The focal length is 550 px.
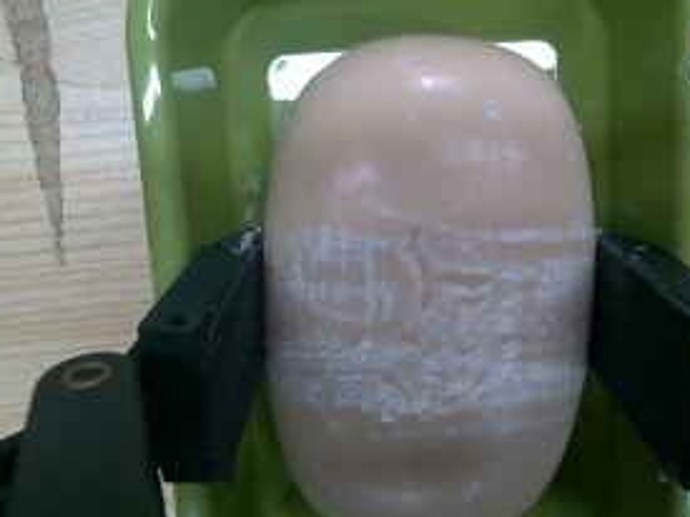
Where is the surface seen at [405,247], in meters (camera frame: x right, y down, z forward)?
(0.008, -0.001, 0.073)

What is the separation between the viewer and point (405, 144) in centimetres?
7.3

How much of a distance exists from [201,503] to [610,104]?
9.8 cm

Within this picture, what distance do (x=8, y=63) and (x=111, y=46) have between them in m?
0.024

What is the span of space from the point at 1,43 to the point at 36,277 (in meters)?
0.054

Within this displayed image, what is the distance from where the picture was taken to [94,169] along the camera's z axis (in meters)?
0.128

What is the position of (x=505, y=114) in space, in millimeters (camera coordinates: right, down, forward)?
(22, -20, 73)

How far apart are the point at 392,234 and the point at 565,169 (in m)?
0.026

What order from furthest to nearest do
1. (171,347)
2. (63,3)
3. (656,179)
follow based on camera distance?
1. (63,3)
2. (656,179)
3. (171,347)

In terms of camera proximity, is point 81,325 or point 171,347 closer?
point 171,347

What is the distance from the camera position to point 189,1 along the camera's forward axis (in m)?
0.091

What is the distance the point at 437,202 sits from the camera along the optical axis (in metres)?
0.072

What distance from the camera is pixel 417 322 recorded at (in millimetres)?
74

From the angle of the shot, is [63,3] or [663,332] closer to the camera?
[663,332]

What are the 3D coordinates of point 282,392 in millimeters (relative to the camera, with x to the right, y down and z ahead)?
(-9, 20, 82)

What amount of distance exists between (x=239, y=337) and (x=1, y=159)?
90mm

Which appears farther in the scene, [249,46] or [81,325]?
[81,325]

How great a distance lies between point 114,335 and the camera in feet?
0.435

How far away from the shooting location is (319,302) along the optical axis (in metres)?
0.076

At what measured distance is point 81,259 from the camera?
0.431 ft

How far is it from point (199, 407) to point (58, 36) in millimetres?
100

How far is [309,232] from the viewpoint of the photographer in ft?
0.248

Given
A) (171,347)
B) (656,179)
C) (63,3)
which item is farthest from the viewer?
(63,3)
